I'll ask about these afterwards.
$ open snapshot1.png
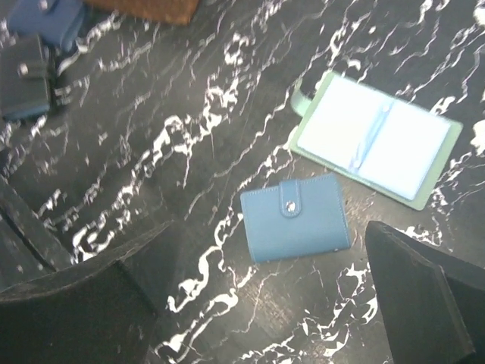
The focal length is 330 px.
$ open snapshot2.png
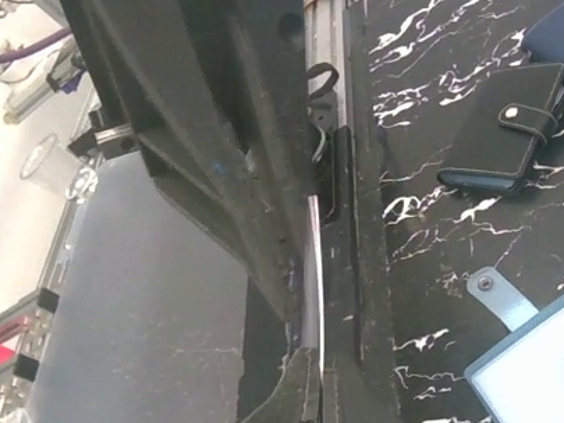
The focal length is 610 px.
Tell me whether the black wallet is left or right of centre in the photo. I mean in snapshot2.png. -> right
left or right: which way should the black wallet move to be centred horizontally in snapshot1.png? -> right
